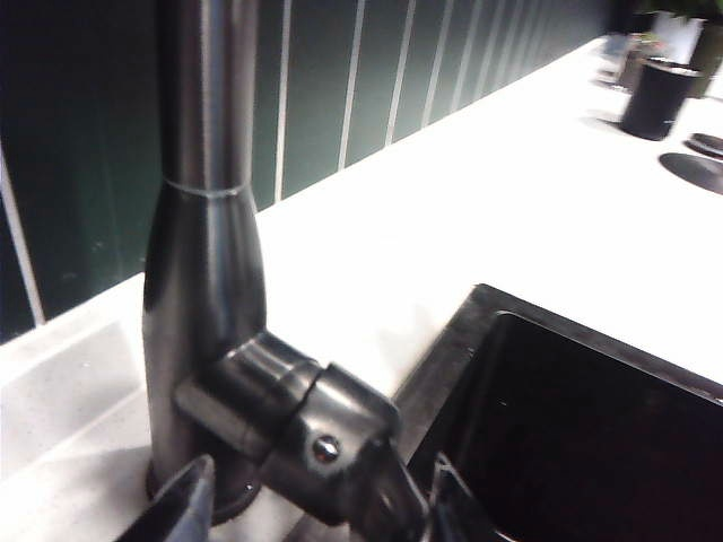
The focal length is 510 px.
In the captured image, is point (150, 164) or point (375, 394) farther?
point (150, 164)

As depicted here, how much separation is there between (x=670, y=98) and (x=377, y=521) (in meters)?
0.84

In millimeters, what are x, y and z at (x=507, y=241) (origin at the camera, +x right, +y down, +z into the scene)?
(123, -28, 461)

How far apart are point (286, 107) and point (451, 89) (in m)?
0.28

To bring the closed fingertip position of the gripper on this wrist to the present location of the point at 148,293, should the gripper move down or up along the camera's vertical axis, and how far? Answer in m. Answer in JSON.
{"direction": "up", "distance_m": 0.031}

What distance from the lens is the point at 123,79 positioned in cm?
19.6

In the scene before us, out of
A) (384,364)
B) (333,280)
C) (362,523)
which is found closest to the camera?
(362,523)

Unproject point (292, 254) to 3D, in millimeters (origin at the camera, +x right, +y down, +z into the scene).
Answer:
(-54, -12, 350)

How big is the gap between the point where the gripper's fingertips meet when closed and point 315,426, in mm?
56

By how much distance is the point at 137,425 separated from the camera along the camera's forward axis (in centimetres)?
23.7

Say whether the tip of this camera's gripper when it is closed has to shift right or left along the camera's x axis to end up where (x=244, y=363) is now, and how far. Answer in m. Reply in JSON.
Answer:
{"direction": "left", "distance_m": 0.032}

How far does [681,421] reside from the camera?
13.06 inches

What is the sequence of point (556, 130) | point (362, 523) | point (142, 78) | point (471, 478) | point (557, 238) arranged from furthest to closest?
point (556, 130)
point (557, 238)
point (471, 478)
point (142, 78)
point (362, 523)

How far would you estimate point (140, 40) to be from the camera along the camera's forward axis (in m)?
0.20

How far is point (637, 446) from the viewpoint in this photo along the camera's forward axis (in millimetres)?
352

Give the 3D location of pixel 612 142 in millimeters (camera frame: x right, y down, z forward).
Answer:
(362, -194, 771)

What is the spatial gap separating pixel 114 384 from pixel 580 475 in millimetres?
324

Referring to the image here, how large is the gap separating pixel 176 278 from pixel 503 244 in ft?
1.16

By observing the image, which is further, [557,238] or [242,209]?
[557,238]

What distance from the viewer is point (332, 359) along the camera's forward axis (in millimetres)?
300

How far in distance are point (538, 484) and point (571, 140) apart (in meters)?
0.52

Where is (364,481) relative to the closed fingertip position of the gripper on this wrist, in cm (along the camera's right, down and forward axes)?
(0.7, 2.2, 5.1)

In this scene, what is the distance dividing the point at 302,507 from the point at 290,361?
4.4 centimetres

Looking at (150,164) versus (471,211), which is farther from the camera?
(471,211)

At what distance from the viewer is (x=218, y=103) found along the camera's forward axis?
12.8 centimetres

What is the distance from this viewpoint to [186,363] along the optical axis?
163mm

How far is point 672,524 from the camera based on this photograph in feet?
1.19
